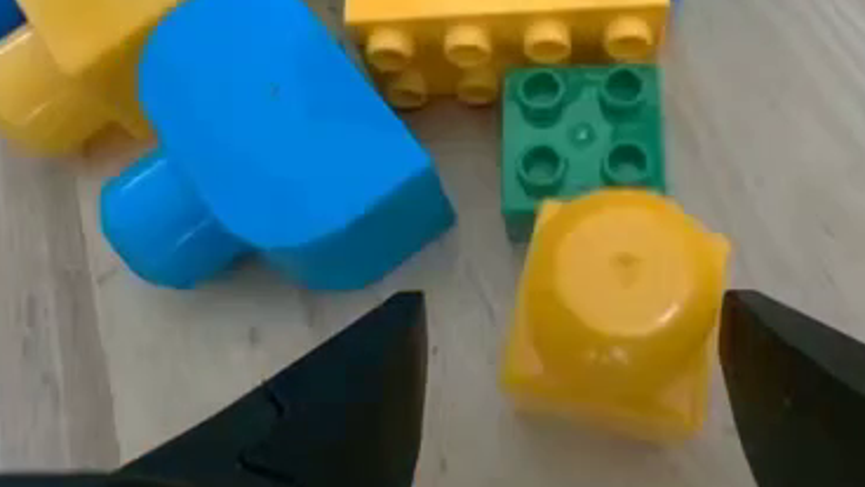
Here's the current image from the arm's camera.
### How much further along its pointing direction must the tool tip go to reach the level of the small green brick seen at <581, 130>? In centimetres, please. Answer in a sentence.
Along the gripper's pointing direction, the small green brick seen at <581, 130> lies ahead of the fingertips by 4.7 centimetres.

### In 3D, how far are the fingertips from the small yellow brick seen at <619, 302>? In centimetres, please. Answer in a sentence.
Right now, the small yellow brick seen at <619, 302> is 1.1 centimetres from the gripper tips.

